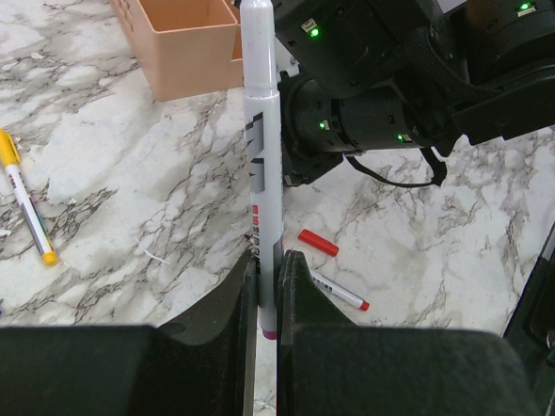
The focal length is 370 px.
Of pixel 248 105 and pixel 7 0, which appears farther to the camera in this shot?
pixel 7 0

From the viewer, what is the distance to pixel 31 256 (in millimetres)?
304

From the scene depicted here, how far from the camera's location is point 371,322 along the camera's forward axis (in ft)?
1.129

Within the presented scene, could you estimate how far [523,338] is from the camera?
14.74 inches

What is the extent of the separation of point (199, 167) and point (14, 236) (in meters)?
0.169

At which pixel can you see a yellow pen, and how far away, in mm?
(23,204), 313 mm

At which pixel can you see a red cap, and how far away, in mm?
(317,244), 362 mm

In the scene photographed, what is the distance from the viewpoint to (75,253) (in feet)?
1.027

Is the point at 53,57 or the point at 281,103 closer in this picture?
the point at 281,103

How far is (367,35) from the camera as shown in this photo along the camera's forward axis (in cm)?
18.0

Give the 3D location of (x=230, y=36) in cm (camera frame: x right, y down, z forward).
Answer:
(-4.7, -17.3, 37.5)

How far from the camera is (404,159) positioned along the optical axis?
45.6 centimetres

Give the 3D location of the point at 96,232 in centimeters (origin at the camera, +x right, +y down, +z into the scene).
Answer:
(-15.8, 2.1, 32.6)

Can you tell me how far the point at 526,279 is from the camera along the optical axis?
414mm

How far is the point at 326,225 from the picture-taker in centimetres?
38.4

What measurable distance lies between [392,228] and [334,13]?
276 mm

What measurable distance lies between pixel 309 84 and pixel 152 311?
0.220 metres

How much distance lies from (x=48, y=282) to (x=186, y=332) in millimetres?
282

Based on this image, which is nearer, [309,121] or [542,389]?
[309,121]
